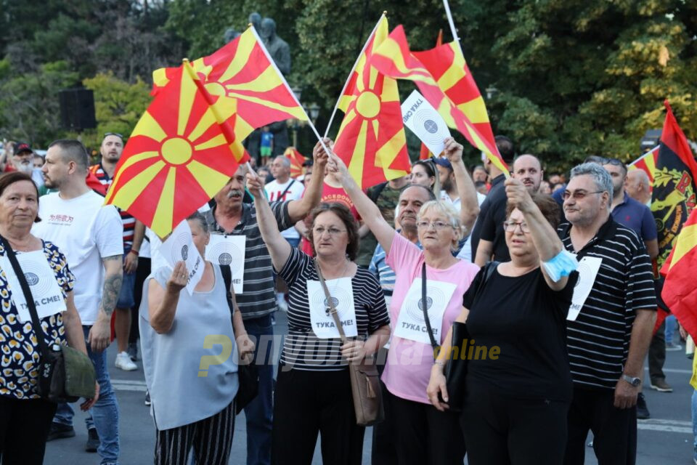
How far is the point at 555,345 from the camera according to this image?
3877 millimetres

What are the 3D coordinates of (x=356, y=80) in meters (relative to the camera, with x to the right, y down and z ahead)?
(0.06, -1.03, 5.88)

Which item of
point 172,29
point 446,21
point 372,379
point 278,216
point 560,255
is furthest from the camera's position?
point 172,29

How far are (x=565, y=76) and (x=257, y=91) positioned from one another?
2090 cm

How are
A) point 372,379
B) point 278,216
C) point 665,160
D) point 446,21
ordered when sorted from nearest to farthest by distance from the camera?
1. point 372,379
2. point 278,216
3. point 665,160
4. point 446,21

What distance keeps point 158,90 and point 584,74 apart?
70.4 feet

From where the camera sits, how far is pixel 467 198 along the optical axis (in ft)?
18.3

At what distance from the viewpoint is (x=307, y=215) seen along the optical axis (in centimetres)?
525

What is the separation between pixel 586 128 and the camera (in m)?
24.4

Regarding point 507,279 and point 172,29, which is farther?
point 172,29

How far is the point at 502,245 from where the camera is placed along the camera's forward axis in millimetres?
6066

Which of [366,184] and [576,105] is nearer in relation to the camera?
[366,184]

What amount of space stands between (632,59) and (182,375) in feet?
70.1

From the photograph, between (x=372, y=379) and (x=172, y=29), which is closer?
(x=372, y=379)

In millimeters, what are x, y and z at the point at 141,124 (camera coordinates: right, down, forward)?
(-1049, -545, 4387)

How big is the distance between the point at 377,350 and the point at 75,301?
6.90 ft

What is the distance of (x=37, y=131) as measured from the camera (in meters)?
38.0

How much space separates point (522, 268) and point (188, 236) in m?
1.62

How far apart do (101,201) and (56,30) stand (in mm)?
47182

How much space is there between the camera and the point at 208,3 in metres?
34.8

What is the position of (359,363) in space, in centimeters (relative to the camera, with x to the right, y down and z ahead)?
(6, 67, 442)

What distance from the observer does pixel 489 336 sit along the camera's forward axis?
3932 mm

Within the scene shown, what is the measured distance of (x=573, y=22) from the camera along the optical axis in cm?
2383
